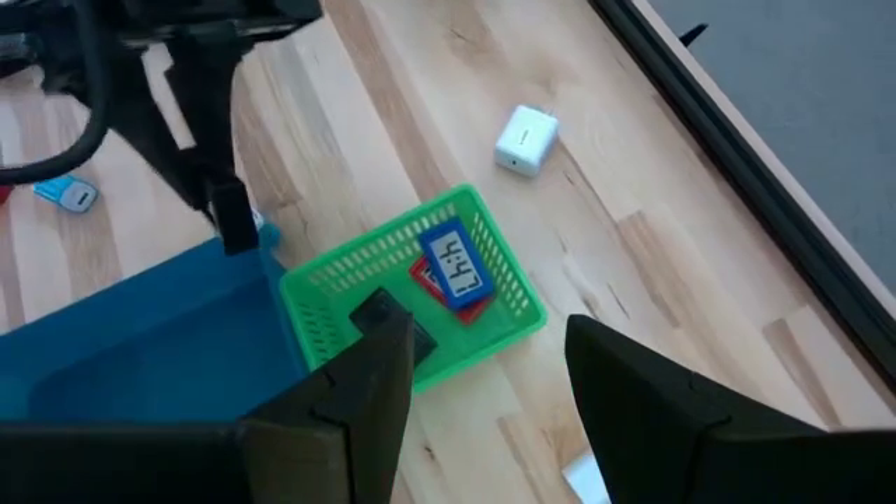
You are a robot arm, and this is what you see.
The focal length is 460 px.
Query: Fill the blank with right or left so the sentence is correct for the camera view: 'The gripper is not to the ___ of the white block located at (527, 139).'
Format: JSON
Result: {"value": "right"}
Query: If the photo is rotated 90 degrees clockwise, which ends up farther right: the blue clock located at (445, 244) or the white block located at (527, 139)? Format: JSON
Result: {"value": "the white block"}
